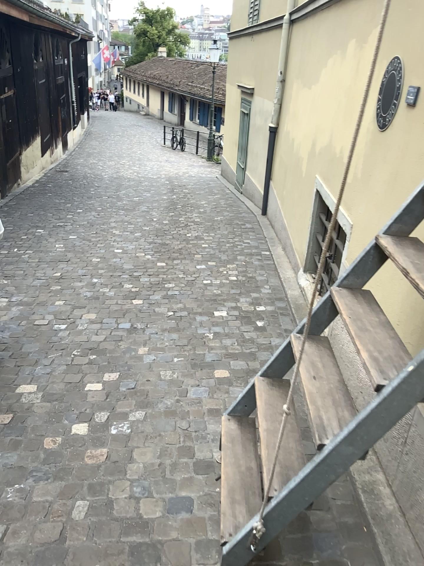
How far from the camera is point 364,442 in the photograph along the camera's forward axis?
46.6 inches

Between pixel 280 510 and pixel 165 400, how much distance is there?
4.01 ft

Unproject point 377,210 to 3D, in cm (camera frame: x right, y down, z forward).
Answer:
(82, -33, 231)

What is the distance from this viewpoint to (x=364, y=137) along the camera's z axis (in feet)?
8.64

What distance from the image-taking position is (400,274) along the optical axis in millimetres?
1959

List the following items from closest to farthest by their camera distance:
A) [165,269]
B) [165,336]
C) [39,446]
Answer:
1. [39,446]
2. [165,336]
3. [165,269]

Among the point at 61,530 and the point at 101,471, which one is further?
the point at 101,471

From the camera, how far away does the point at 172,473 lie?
1962mm

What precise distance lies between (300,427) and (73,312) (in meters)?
2.57

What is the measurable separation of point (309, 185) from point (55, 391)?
9.90 feet

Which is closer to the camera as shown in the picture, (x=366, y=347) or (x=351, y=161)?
(x=366, y=347)

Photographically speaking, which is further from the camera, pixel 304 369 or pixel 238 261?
pixel 238 261

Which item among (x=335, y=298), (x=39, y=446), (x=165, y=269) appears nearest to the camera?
(x=335, y=298)

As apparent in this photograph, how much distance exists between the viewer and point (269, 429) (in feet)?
5.45

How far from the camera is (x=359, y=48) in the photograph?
10.0 ft

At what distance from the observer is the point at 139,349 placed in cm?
304

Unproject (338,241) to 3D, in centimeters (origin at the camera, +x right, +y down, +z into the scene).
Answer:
(97, -27, 360)

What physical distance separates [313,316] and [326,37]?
10.8ft

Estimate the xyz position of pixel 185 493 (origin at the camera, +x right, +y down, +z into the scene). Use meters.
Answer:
(-0.10, 0.85, 1.86)

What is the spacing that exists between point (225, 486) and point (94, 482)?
1.90 ft

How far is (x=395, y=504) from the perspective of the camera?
171 centimetres

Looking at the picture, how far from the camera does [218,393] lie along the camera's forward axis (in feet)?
8.40

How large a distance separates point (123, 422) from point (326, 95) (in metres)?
3.00
